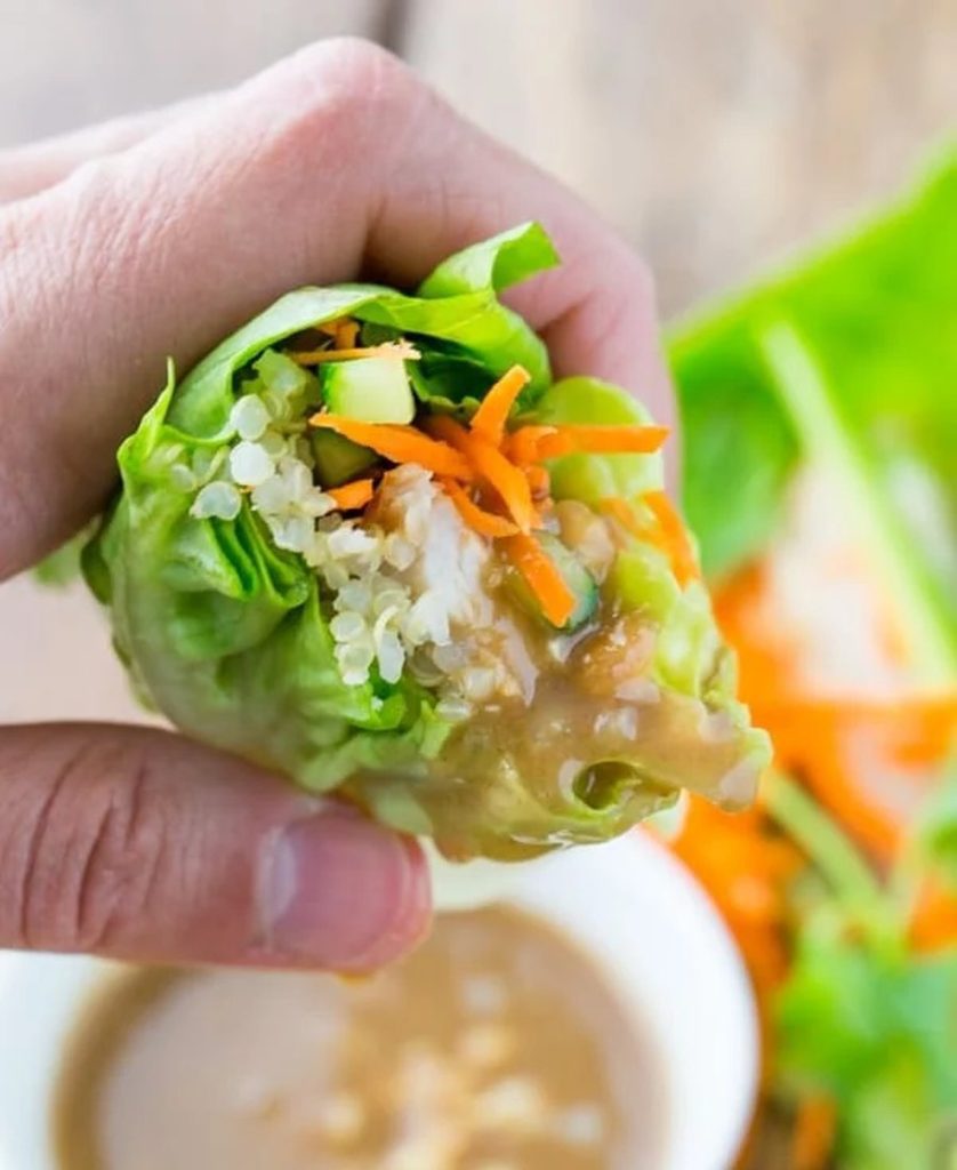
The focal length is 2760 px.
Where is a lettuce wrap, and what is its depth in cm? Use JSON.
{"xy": [425, 570], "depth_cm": 22.5}
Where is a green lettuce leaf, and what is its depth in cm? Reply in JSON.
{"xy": [276, 608], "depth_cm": 22.5}
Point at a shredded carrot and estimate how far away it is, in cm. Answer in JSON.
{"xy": [399, 445], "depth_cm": 22.3}
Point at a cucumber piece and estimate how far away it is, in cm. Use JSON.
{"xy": [570, 578], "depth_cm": 22.9}
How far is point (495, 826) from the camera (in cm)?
23.7
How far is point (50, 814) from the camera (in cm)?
23.8
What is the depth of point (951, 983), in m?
0.341
